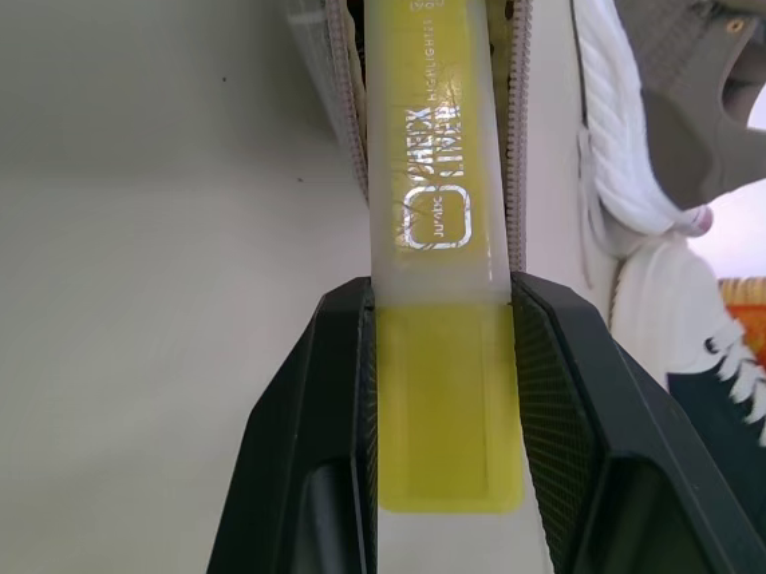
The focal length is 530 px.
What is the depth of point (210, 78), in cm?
15.7
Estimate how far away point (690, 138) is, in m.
0.336
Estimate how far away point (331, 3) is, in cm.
10.7
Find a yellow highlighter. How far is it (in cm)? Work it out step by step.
Location: (431, 173)
Edges: (372, 225), (499, 221)
Apparent span = √((499 − 372)² + (225 − 221)²) = 127 px
Physical span ≈ 2.3 cm
Depth = focal length × physical span / apparent span = 530 × 2.3 / 127 = 9.6 cm
